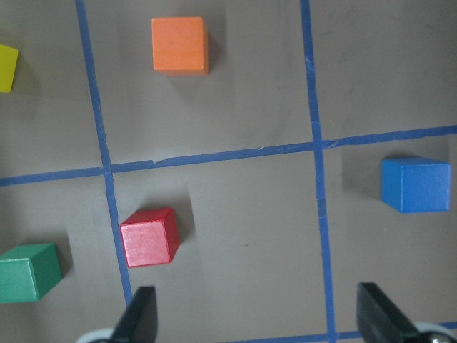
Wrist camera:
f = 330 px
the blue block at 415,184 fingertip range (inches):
9.7
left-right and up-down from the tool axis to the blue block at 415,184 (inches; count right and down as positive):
[6.8, -1.0]
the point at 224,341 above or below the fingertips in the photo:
below
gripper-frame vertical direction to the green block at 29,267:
down
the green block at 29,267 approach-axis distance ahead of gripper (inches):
7.4
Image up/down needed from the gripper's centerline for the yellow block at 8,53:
up
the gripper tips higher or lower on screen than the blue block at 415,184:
lower
